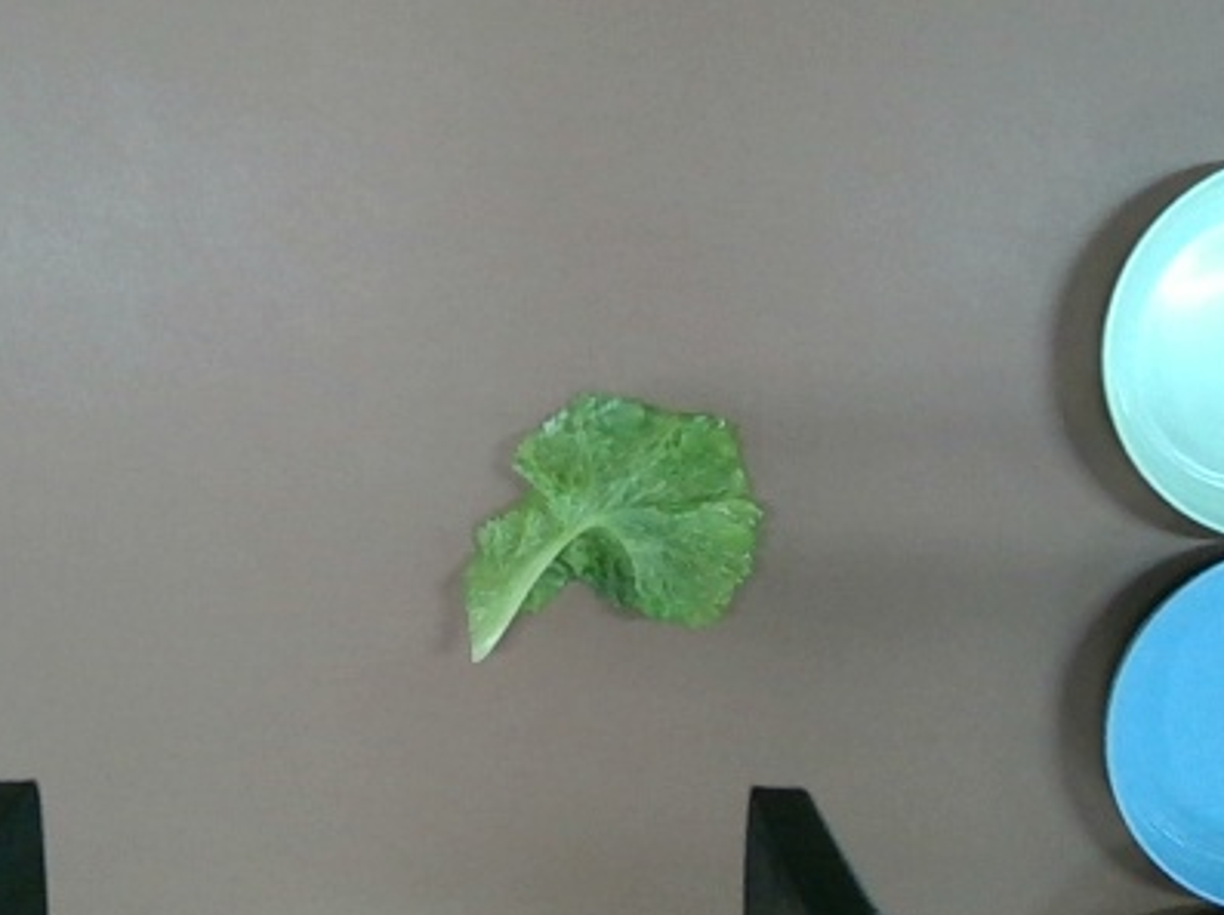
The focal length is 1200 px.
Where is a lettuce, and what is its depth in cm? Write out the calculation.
Location: (639, 512)
Endpoints: (476, 536), (747, 495)
Size in the image = sqrt((747 - 476)^2 + (536 - 495)^2) = 274 px
Physical size: about 14.0 cm
Distance from the camera = focal length * physical size / size in the image = 1200 * 14.0 / 274 = 61.3 cm
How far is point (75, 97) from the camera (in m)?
0.60
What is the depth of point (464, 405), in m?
0.62
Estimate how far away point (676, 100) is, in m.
0.61
